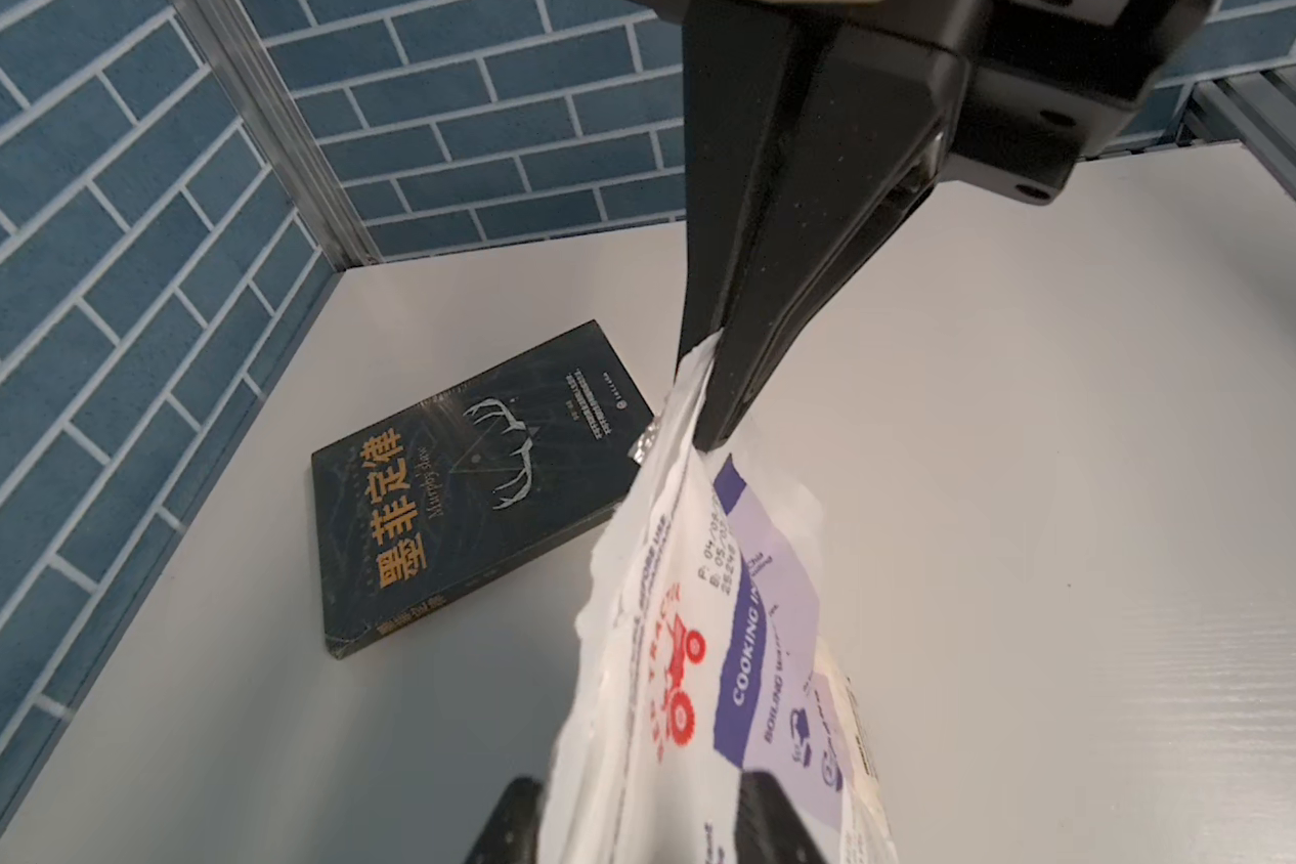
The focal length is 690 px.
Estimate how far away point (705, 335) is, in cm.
13.1
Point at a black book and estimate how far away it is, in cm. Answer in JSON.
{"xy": [495, 468], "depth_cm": 40.7}
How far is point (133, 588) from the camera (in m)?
0.427
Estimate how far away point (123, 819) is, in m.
0.339
